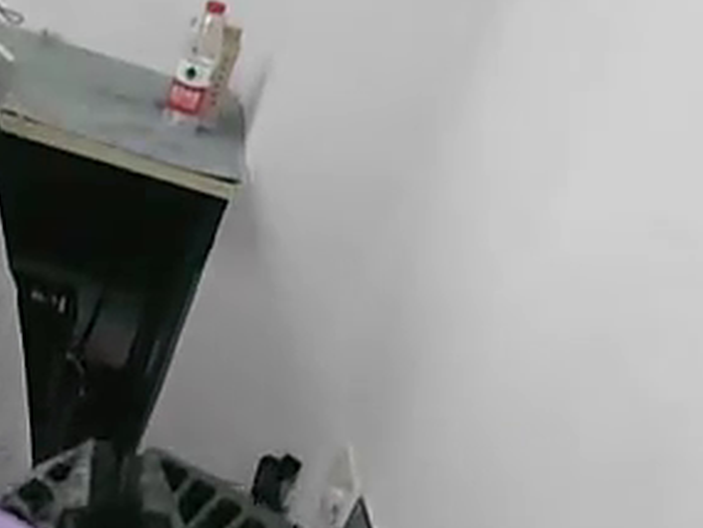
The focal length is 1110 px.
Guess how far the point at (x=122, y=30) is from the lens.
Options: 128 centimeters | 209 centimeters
209 centimeters
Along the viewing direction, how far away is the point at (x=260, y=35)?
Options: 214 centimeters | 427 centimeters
214 centimeters
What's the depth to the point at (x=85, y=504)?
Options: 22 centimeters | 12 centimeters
12 centimeters
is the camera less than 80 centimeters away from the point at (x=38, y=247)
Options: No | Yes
No
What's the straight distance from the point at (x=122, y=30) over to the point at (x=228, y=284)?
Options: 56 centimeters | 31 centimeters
56 centimeters
